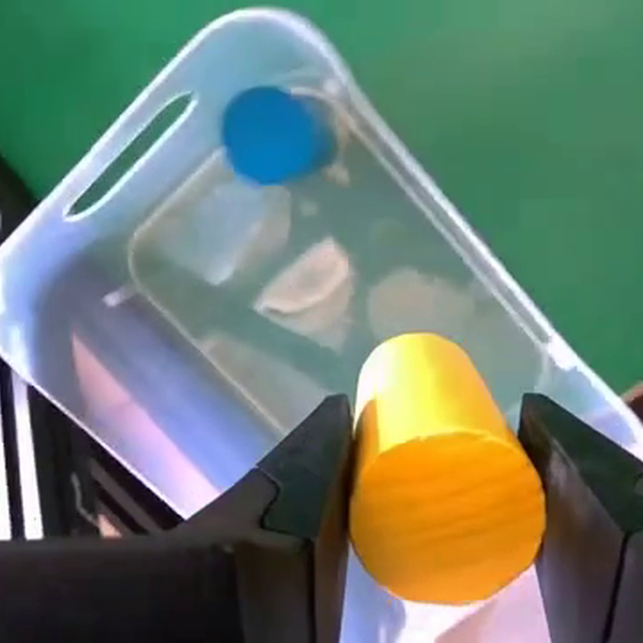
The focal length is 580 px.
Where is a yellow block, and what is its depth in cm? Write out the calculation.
Pixel: (445, 506)
Edge pixels: (356, 468), (533, 468)
Size in pixels = 533 - 356 = 177 px
Real size ≈ 2.5 cm
Distance = focal length × real size / size in pixels = 580 × 2.5 / 177 = 8.2 cm
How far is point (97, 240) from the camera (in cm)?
23.7
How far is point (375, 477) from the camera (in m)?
0.081
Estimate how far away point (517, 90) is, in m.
0.229
